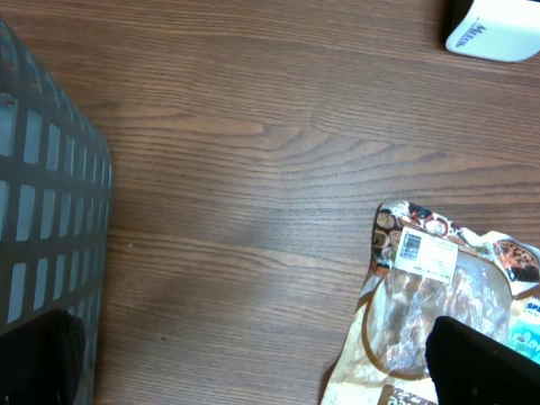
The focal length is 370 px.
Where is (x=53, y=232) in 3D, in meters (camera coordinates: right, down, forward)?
(-0.119, 0.016, 0.193)

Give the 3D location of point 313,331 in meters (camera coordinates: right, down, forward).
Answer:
(0.042, 0.126, 0.358)

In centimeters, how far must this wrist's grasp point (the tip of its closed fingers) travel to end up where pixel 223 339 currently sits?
27.6

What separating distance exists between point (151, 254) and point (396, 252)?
23.3cm

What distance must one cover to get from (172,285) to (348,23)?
0.319 meters

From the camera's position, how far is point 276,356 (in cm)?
35.3

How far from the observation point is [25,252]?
161mm

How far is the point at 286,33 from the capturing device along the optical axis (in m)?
0.374

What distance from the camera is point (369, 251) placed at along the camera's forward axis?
36.6cm

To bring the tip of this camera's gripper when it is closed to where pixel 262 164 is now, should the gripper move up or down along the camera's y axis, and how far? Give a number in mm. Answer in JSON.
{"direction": "up", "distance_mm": 71}

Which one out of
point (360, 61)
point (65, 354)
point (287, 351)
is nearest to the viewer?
point (65, 354)

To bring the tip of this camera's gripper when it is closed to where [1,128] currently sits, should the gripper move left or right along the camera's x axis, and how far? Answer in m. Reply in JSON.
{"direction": "left", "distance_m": 0.099}

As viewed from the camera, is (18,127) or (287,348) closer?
(18,127)

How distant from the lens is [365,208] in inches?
14.52

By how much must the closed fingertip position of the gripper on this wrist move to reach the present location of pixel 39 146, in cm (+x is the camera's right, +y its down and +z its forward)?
(-10.6, -6.1, 7.7)

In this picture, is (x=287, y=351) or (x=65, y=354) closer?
(x=65, y=354)

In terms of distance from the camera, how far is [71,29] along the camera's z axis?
35.7 centimetres

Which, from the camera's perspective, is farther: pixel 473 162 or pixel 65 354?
pixel 473 162

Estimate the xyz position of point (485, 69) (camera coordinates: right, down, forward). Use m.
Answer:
(0.224, -0.139, 0.388)

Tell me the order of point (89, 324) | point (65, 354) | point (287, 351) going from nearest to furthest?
point (65, 354)
point (89, 324)
point (287, 351)

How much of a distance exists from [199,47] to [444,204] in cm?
29.4

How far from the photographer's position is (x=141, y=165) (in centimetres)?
35.4

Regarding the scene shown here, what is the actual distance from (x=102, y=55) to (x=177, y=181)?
14.8 centimetres

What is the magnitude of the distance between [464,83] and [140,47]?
33.4 centimetres

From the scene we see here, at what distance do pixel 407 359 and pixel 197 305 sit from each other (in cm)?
19.8

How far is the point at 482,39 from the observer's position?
0.357 metres

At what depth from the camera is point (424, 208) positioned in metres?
0.358
